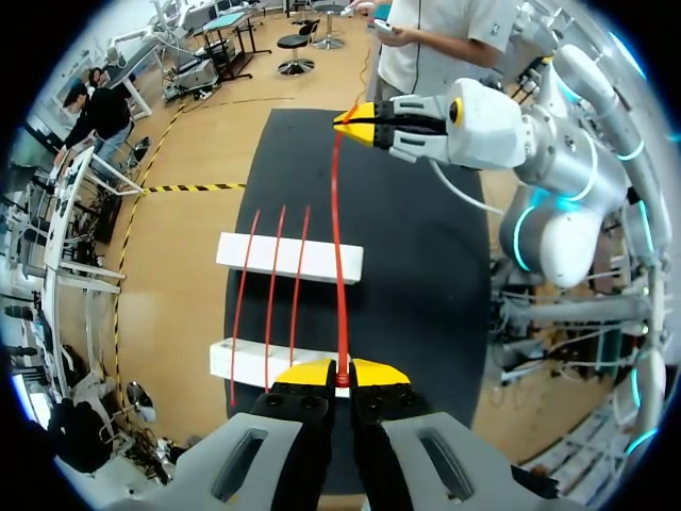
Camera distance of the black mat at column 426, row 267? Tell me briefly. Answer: 21.0 in from the camera.
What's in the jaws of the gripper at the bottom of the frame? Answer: The end of a long red strip
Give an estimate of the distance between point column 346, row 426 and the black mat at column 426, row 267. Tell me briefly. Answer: Roughly 17.4 in in a straight line.
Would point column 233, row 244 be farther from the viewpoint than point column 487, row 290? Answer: no
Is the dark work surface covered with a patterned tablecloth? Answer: No, the work surface is plain and dark.
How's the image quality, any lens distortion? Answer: Bright and fairly clear, strong fisheye distortion
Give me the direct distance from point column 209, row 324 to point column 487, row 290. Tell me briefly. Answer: Estimated: 55.8 in.
